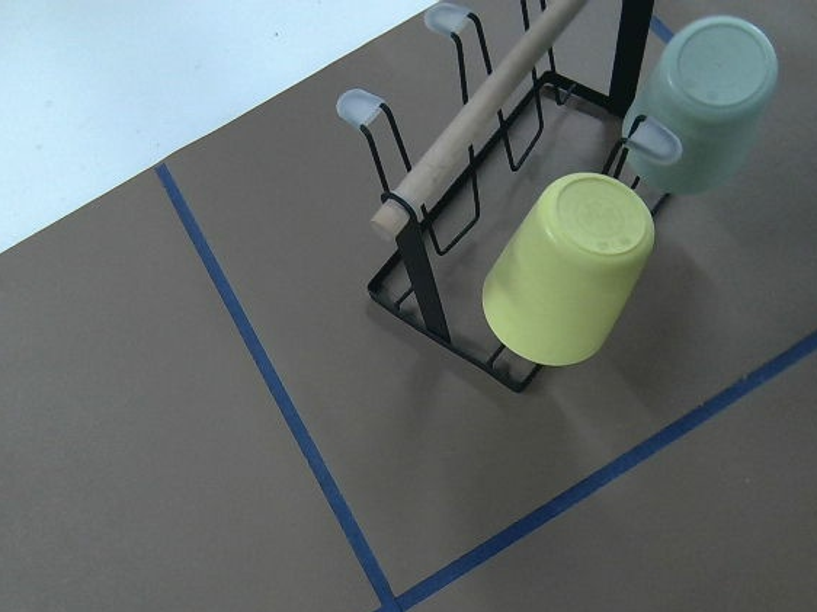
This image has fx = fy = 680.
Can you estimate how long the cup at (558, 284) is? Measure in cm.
10.1

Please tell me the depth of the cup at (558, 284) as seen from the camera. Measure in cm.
31.8

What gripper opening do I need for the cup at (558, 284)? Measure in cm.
6.4

